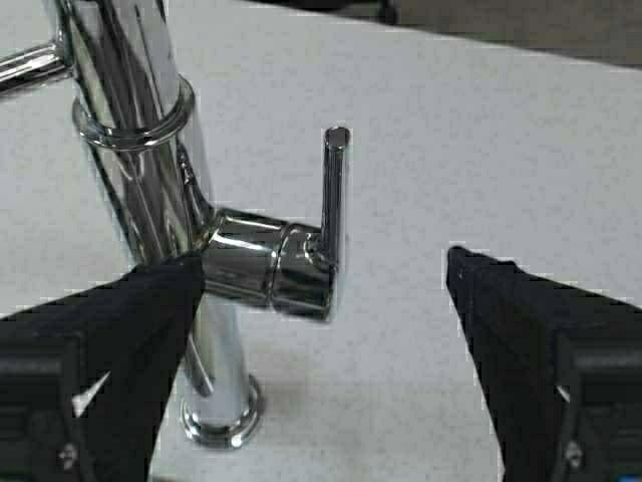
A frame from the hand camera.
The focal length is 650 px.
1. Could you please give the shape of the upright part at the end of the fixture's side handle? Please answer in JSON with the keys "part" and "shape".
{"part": "upright part of the side handle", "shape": "thin cylindrical rod"}
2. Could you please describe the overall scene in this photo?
A shiny chrome faucet with a side handle stands on a pale, lightly speckled surface. Two black gripper fingers reach in from the left and right edges of the view. A darker area is visible beyond the surface at the top right.
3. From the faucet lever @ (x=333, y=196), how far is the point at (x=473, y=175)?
12.7 inches
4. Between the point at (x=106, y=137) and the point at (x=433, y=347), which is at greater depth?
the point at (x=433, y=347)
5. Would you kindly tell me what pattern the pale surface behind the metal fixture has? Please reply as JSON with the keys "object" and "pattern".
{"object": "pale surface", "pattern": "fine speckles"}
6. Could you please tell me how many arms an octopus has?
An octopus has eight arms.
